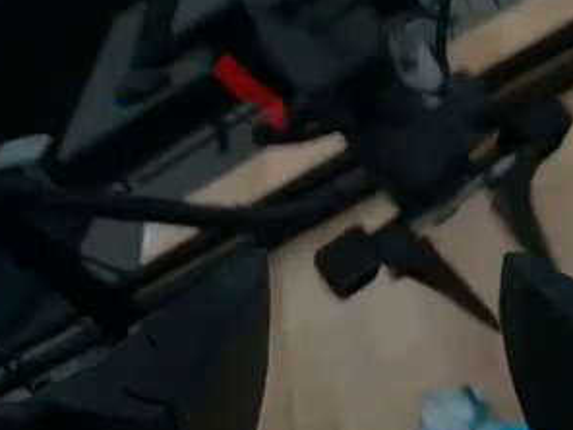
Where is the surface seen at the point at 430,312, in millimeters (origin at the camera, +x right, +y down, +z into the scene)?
(122, 82, 527)

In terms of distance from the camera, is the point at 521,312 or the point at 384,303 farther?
the point at 384,303

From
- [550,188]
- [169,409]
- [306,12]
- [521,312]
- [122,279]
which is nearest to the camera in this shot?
[169,409]

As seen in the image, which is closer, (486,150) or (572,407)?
(572,407)

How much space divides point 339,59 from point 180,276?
446mm

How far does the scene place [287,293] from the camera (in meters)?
0.653

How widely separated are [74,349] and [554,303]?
2.537 ft

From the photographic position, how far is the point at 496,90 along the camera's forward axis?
24.91 inches

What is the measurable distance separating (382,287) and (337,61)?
281 millimetres

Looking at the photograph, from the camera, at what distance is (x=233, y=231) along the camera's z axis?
0.673m

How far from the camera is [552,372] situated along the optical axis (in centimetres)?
8.1

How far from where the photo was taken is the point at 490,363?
46.3cm

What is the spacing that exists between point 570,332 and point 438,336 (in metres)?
0.448

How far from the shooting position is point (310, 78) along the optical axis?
35.6 cm

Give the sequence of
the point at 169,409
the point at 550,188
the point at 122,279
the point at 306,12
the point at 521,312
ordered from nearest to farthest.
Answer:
the point at 169,409, the point at 521,312, the point at 306,12, the point at 550,188, the point at 122,279

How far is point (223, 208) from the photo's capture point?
66.1 cm

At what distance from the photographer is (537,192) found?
21.07 inches

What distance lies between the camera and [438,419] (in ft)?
1.400

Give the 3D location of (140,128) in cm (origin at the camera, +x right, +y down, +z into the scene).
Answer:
(-22.6, -13.5, 98.4)

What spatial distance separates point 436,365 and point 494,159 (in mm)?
189

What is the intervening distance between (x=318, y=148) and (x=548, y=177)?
0.937ft

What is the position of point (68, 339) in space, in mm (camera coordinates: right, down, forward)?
(-261, 149, 780)

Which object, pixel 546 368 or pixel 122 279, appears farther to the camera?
pixel 122 279
